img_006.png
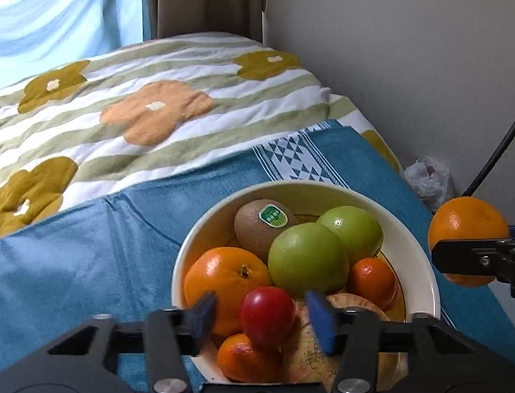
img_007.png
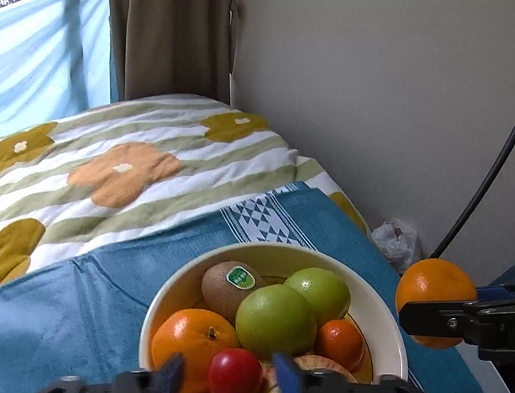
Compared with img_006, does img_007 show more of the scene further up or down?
up
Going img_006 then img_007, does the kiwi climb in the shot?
no
